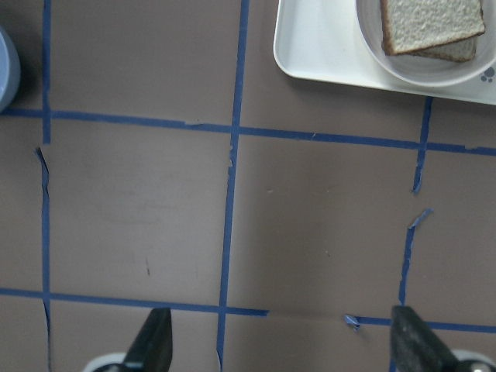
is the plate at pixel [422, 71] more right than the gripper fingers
Yes
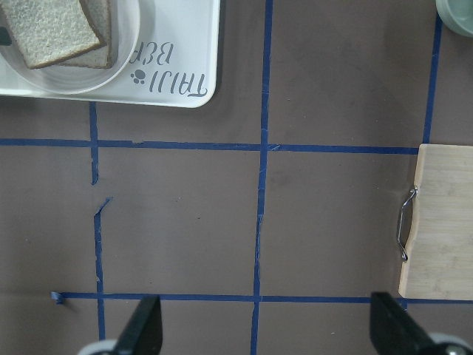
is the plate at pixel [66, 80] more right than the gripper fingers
No
